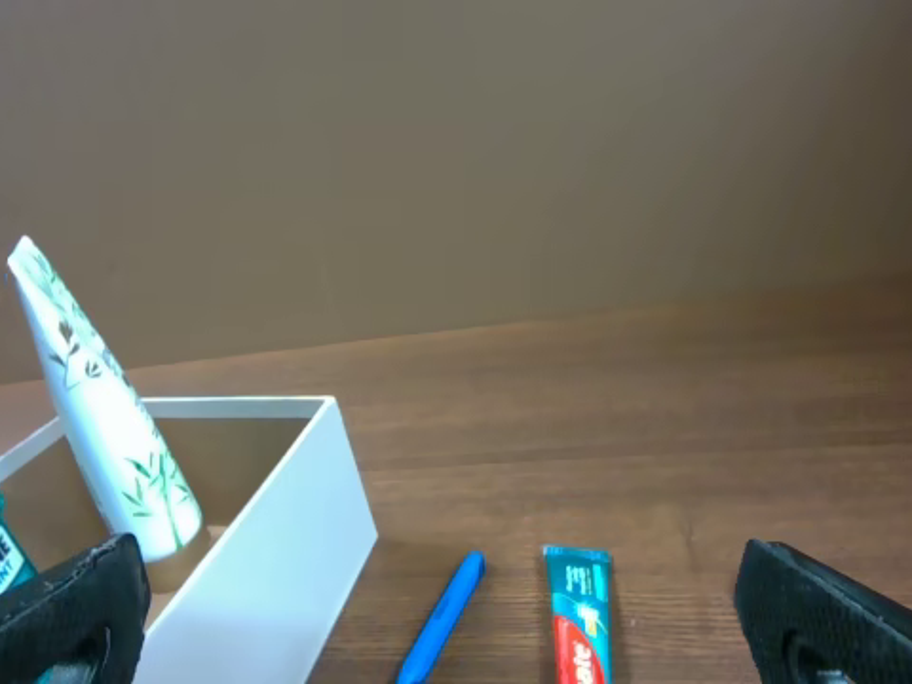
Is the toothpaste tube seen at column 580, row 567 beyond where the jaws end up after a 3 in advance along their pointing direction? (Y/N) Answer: Y
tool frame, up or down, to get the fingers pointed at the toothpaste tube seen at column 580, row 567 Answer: In the end effector's frame, the vertical direction toward the toothpaste tube seen at column 580, row 567 is down.
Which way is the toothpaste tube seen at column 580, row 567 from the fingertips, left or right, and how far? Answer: Roughly 6.2 cm to the right for the toothpaste tube seen at column 580, row 567.
